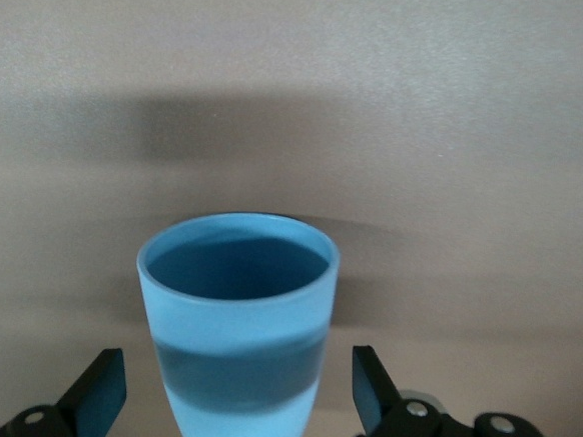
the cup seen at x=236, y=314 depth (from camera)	12.6 cm
